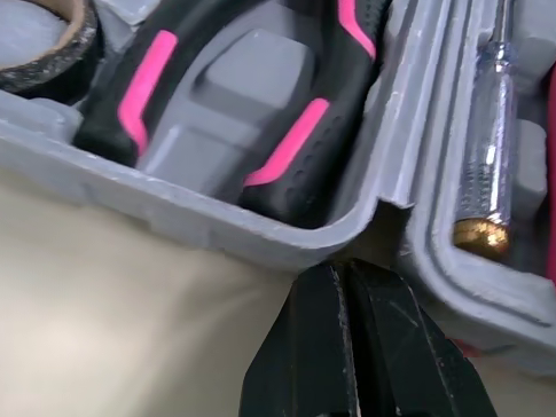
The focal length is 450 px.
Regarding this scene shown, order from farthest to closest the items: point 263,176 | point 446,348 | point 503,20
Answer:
point 503,20
point 263,176
point 446,348

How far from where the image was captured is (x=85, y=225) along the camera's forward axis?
99mm

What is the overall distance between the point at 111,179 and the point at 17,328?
0.039 m

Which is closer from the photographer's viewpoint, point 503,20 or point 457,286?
point 457,286

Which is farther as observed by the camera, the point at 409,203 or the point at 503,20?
the point at 503,20

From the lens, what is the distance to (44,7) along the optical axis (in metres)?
0.106

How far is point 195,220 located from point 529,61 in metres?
0.104

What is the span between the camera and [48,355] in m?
0.089

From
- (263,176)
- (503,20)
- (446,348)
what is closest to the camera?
(446,348)

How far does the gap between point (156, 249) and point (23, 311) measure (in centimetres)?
2.9

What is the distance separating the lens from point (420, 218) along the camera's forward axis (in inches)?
3.09

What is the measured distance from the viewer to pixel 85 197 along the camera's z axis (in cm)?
9.0

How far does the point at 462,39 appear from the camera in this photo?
10.8 centimetres

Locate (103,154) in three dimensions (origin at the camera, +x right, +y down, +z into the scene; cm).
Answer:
(-3.2, -1.0, 8.5)

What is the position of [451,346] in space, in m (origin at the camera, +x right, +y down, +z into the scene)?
(0.025, 0.020, 0.064)

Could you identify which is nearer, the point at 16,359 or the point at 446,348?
the point at 446,348

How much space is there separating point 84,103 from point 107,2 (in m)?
0.024

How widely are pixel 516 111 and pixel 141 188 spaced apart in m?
0.091

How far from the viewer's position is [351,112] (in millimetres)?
94

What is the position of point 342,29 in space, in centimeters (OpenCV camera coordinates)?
(1.5, -4.2, 10.6)

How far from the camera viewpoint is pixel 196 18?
0.334 ft

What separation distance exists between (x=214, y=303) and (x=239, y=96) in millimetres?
46

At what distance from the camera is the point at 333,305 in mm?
72
